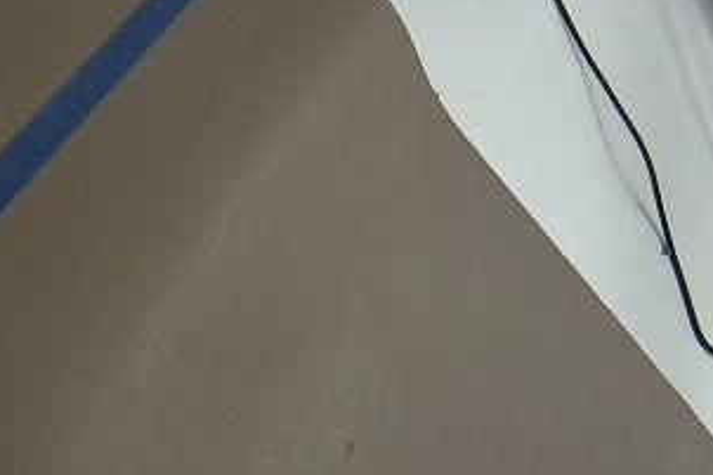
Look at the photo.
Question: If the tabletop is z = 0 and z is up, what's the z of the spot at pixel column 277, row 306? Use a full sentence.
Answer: Relative to the tabletop, the height of the spot at pixel column 277, row 306 is 0 mm.

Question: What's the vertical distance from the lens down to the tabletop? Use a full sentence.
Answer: The lens's height over the tabletop is 235 mm.

